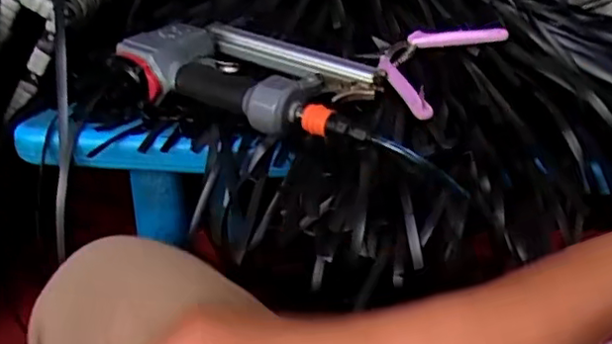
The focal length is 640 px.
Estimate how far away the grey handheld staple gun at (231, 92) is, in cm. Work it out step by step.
Edges: (117, 44), (376, 72)
Real span: about 26.4 cm
Apparent span = sqrt((376 - 117)^2 + (72 - 44)^2) = 261 px
Distance = focal length * real span / apparent span = 640 * 26.4 / 261 = 64.7 cm
